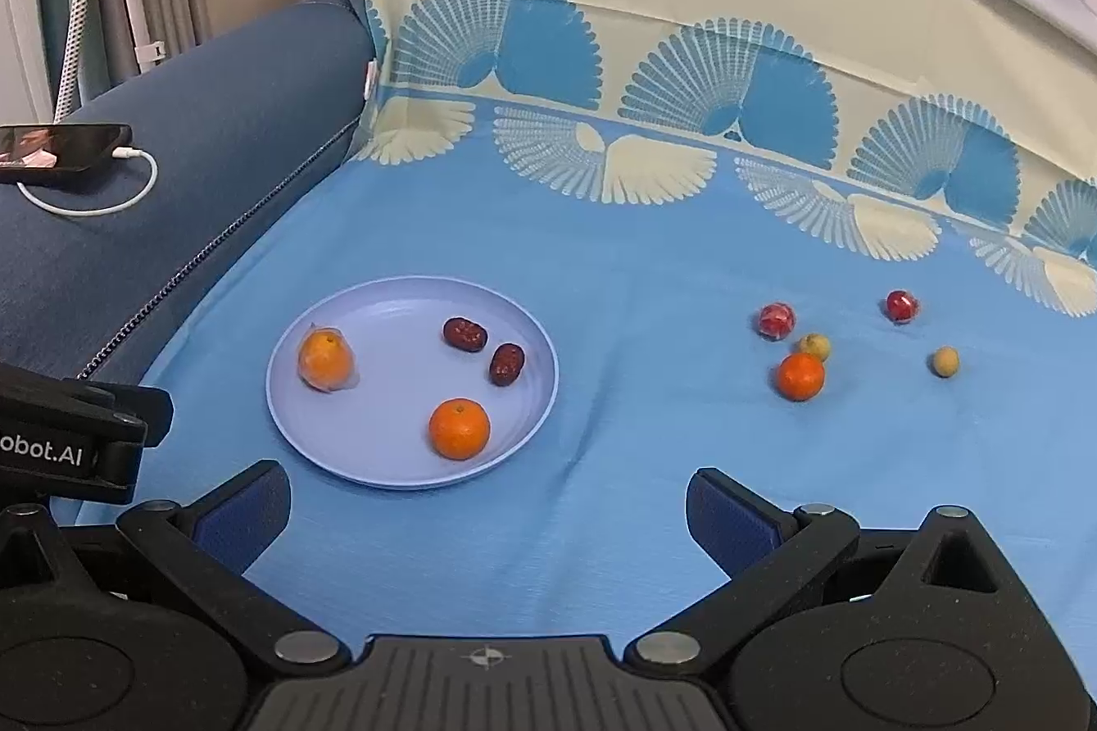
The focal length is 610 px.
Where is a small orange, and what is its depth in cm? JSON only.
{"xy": [460, 425], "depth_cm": 37.4}
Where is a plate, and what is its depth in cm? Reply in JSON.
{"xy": [364, 433], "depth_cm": 39.9}
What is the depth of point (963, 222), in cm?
62.5
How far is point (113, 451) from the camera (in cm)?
12.2
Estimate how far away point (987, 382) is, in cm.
42.8
